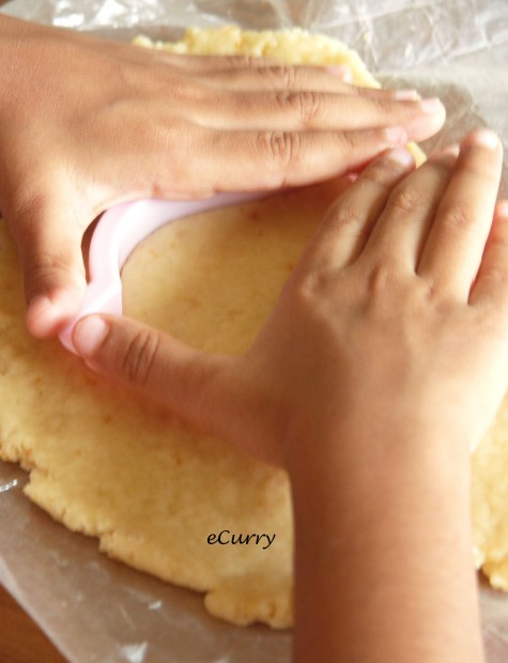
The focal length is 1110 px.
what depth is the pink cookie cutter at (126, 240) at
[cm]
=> 31.4 cm
